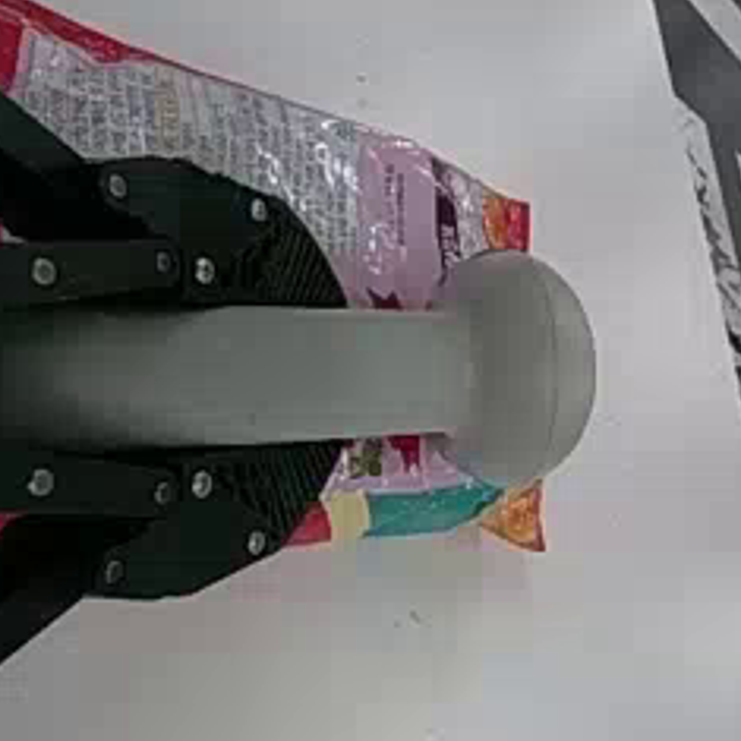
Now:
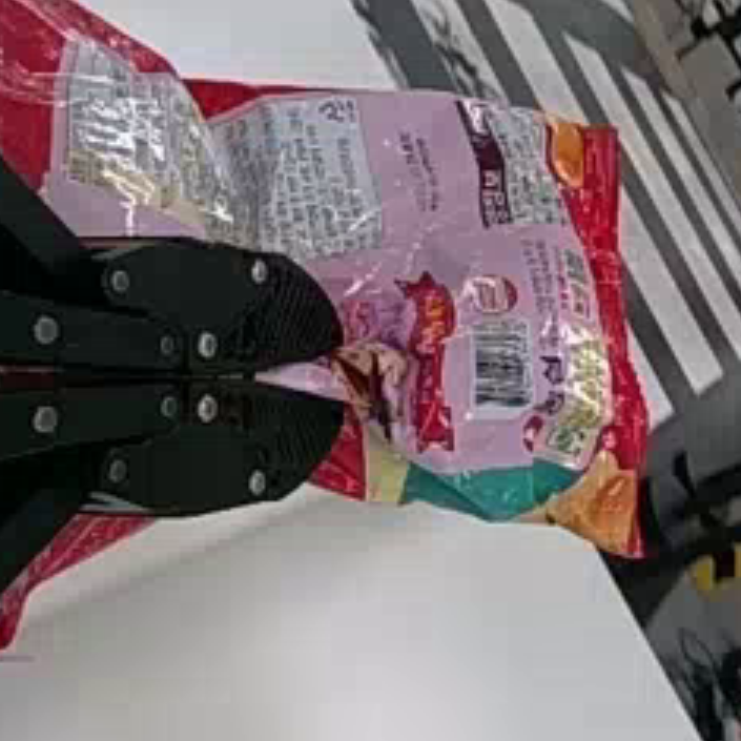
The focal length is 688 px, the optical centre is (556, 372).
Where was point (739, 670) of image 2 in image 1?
out of view
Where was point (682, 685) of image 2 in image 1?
out of view
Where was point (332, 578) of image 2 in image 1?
out of view
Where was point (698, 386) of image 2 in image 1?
out of view
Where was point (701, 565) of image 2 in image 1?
out of view
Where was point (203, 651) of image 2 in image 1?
out of view
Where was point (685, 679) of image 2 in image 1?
out of view
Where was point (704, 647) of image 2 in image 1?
out of view
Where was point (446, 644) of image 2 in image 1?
out of view
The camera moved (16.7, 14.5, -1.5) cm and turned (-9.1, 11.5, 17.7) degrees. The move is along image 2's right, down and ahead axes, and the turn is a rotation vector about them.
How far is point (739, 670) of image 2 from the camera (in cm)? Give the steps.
Same point in image 1: out of view, so can't triangulate
Estimated depth ≈ 218.5 cm
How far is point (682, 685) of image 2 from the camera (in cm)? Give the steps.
Same point in image 1: out of view, so can't triangulate
Estimated depth ≈ 198.0 cm
